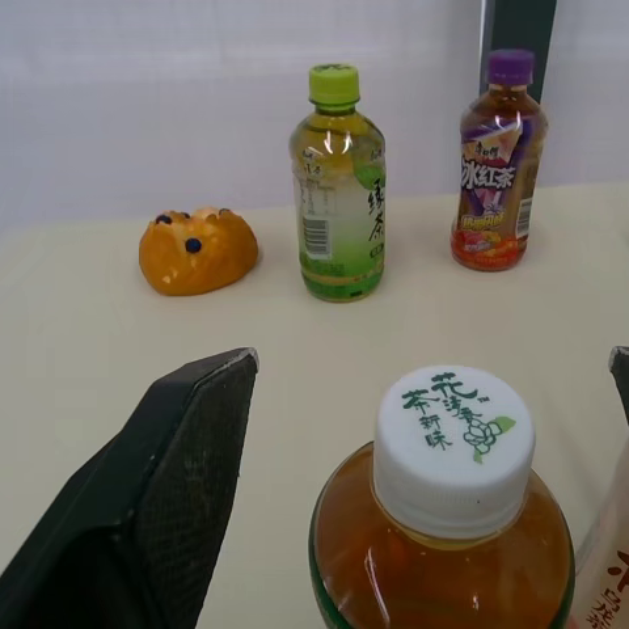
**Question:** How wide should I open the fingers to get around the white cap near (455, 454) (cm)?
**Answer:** The white cap near (455, 454): about 2.7 cm.

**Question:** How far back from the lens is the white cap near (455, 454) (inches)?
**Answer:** The depth is 3.4 in.

